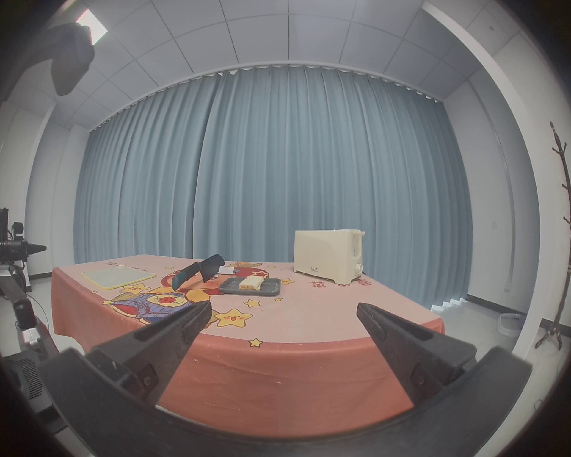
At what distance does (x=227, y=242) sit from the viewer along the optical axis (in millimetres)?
1297

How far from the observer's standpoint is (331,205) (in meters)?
1.239

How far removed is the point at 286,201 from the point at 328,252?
838 millimetres

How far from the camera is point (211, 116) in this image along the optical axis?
1262mm

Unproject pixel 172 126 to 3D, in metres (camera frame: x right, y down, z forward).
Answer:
(-1.266, -1.140, 1.286)

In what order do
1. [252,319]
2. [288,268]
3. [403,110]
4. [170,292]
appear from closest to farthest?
[252,319], [170,292], [288,268], [403,110]

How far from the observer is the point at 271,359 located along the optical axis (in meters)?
0.166

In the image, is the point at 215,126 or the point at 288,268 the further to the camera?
the point at 215,126

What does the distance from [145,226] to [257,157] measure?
1.382 metres

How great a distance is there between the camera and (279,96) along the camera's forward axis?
4.221 feet

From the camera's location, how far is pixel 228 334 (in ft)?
0.659

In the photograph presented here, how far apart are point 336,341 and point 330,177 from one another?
125.0 cm

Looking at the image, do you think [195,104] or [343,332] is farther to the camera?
[195,104]

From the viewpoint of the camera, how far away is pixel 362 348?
16.2 cm

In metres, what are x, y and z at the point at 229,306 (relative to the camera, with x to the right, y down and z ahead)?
(-0.117, 0.163, 0.293)

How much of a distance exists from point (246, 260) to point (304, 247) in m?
0.856

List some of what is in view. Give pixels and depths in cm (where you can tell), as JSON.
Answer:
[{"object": "teal handle", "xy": [194, 271], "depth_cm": 36.6}, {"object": "coat stand", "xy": [569, 239]}, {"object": "cream toaster", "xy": [327, 255], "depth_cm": 46.2}, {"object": "dark grey tray", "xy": [228, 287], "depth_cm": 37.6}]

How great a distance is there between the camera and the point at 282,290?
395 mm
